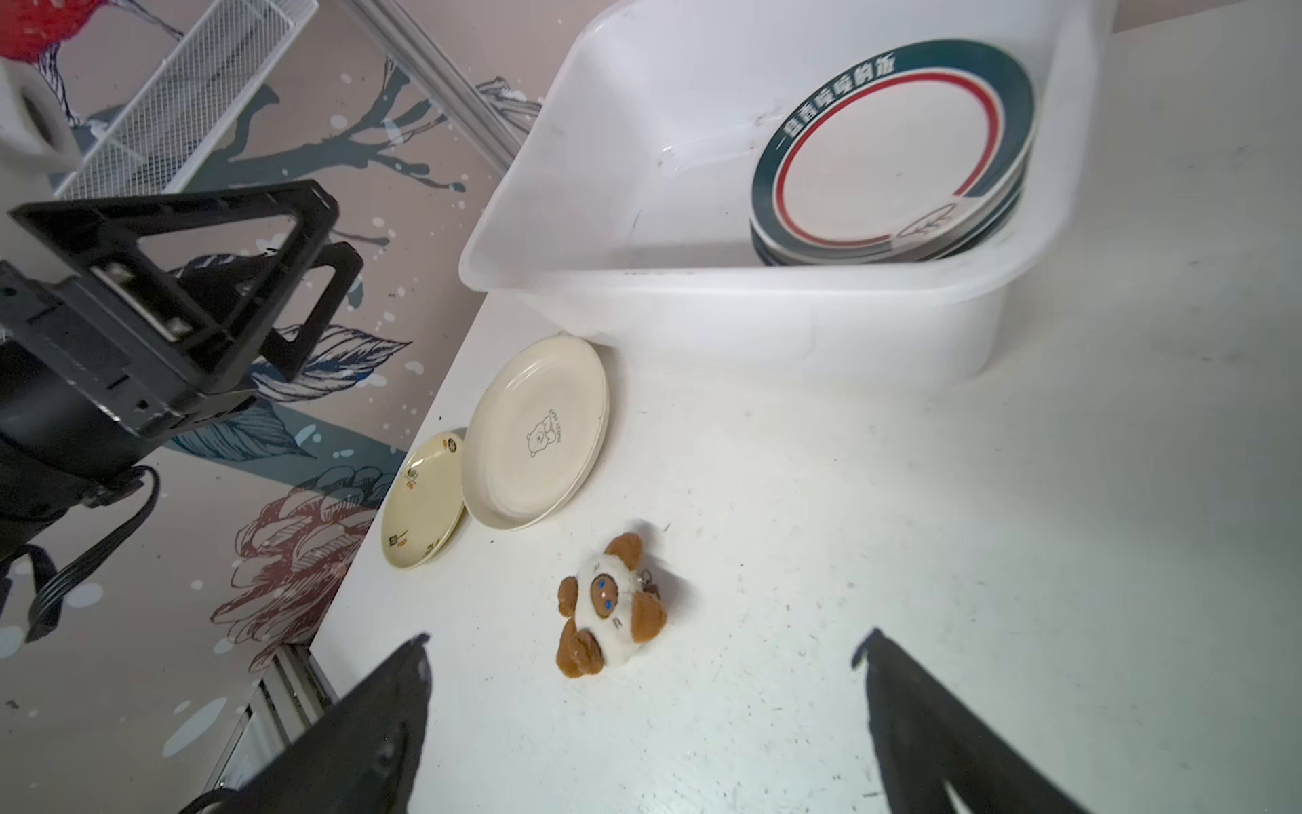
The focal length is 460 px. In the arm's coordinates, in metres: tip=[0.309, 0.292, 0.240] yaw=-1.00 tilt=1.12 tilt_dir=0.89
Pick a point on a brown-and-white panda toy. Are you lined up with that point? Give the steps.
Brown-and-white panda toy: pixel (612, 608)
Spot straight below the gripper: (864, 687)
Gap right in the image ≈ -0.146 m
Gap up in the image ≈ 0.048 m
Image right, in the arm's axes = (cos(yaw), sin(yaw)) = (cos(-1.00), sin(-1.00)) = (0.540, -0.841)
Image up, in the arm's axes = (-sin(yaw), cos(yaw)) = (0.841, 0.540)
Move = gap right × image right + gap up × image up = -0.146 × (0.540, -0.841) + 0.048 × (0.841, 0.540) = (-0.038, 0.149) m
New position = tip + move = (0.309, 0.292) + (-0.038, 0.149) = (0.271, 0.441) m
Length of the move = √((-0.038)² + 0.149²) = 0.154 m
Lined up (within 0.02 m)? 0.154 ≥ 0.02, so no
